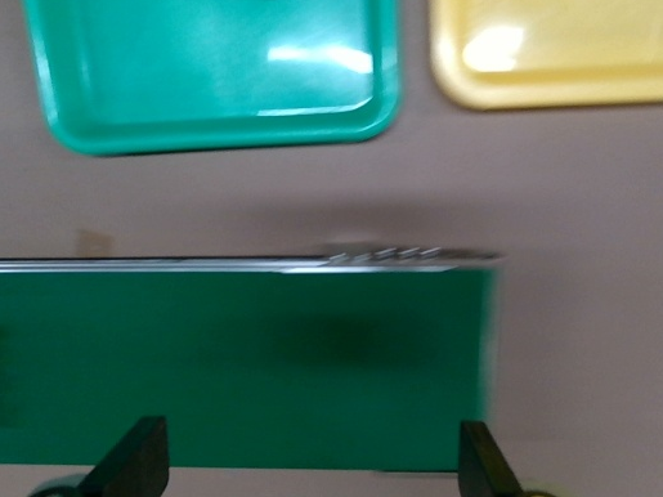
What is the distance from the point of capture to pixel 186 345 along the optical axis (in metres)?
0.342

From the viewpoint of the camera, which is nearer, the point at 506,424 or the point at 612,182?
the point at 612,182

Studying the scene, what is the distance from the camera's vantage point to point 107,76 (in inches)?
14.75

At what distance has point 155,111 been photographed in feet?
1.237

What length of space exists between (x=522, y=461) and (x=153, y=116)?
16.24 inches

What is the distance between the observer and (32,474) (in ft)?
1.526

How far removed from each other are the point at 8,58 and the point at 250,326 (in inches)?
10.75

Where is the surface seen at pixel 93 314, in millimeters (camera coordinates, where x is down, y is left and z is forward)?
(45, 162, 343)

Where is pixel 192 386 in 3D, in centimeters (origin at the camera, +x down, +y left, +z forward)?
(9.6, 9.6, 34.9)

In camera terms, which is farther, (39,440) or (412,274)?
(39,440)

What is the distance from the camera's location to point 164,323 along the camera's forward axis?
340mm

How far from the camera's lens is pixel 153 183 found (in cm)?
39.2

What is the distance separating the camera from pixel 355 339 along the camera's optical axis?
1.090 feet

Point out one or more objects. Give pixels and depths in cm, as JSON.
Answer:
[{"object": "green tray", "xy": [206, 56], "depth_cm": 36.5}]

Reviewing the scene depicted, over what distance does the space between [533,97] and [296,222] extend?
19.1cm

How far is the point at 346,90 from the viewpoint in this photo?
362 millimetres

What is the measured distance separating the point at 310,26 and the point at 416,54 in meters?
0.077

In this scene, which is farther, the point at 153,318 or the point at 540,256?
the point at 540,256
